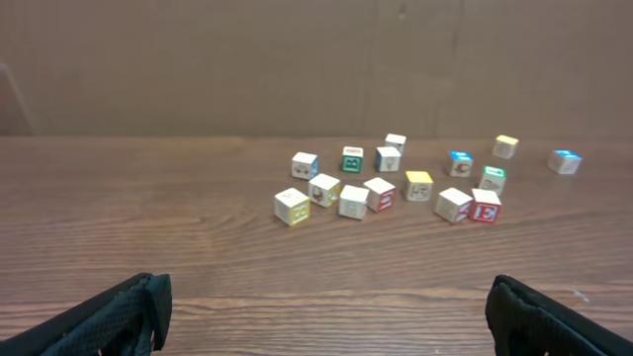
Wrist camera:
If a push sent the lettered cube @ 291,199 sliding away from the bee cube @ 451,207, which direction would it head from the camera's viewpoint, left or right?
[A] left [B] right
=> A
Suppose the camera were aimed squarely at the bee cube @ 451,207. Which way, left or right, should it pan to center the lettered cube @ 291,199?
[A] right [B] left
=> B
